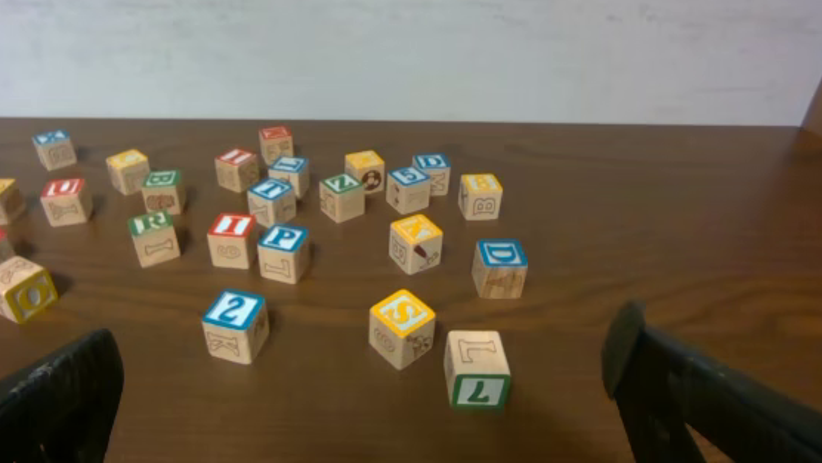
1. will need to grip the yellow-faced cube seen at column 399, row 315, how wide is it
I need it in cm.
4.0
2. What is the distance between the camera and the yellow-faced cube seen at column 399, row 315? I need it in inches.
11.1
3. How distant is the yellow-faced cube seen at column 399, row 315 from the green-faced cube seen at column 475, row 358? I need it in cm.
4.8
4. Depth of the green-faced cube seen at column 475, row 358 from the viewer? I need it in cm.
25.9
